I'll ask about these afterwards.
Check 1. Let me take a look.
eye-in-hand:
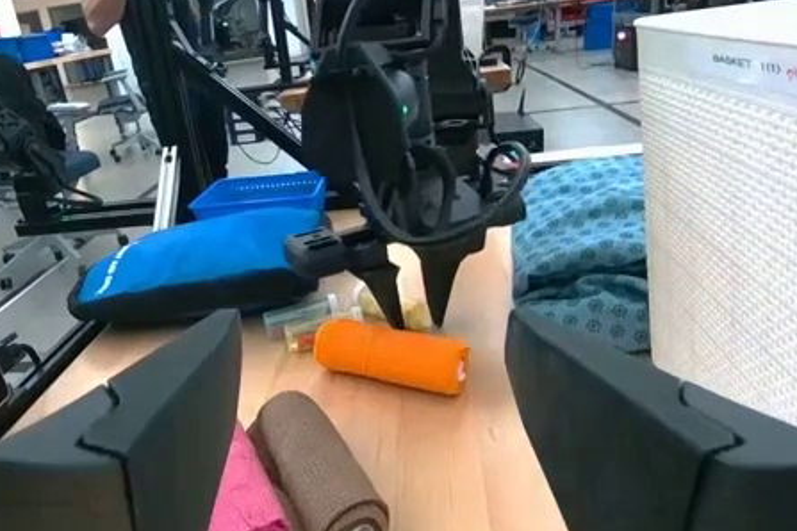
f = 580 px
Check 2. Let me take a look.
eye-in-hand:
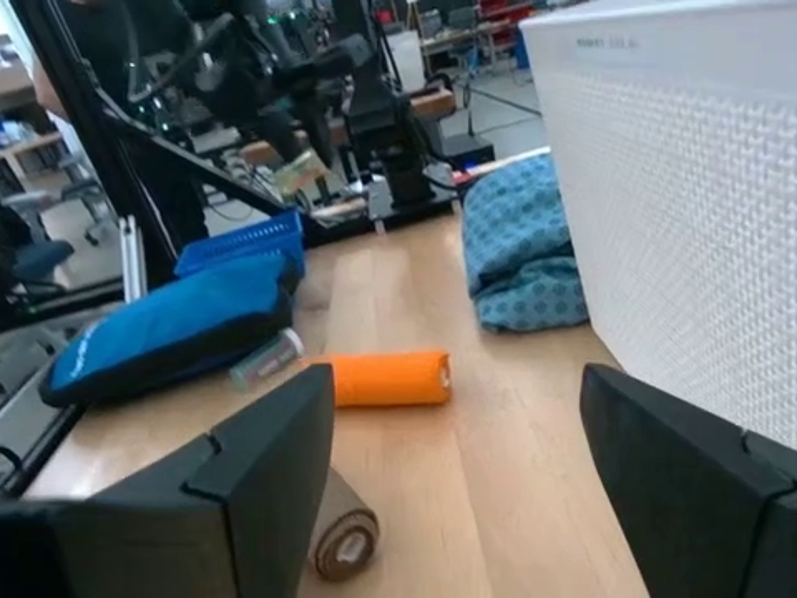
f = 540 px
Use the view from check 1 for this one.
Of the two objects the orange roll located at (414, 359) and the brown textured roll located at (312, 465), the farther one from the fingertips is the orange roll.
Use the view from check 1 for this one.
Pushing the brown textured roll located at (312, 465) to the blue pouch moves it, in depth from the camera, farther
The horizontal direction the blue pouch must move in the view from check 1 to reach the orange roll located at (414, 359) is right.
